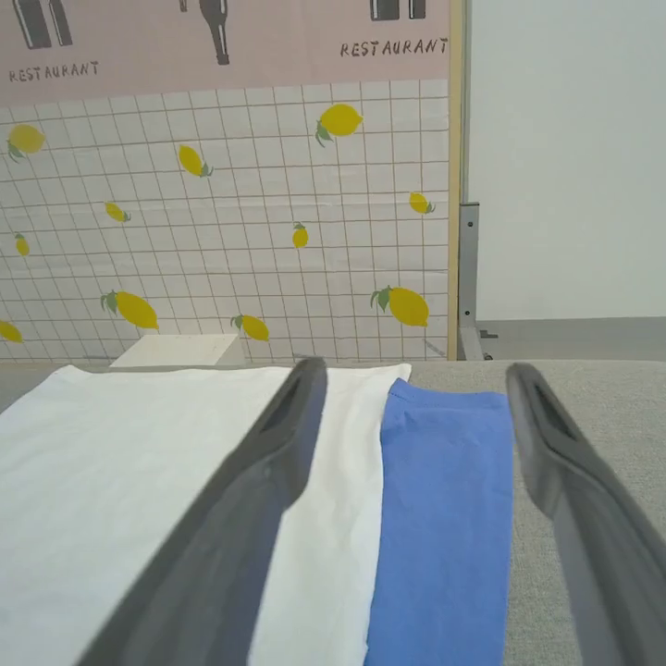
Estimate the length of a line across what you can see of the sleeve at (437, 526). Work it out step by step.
Physical size ≈ 7.6 cm
Edges: (381, 523), (511, 532)
Size in pixels = √((511 − 381)² + (532 − 523)²) = 130 px
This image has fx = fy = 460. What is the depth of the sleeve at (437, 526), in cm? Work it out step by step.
Distance = focal length × physical size / size in pixels = 460 × 7.6 / 130 = 26.9 cm
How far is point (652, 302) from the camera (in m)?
1.083
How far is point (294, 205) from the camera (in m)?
0.858
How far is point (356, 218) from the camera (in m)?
0.863
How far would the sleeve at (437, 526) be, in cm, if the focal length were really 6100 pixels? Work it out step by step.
Distance = focal length × physical size / size in pixels = 6100 × 7.6 / 130 = 356.6 cm
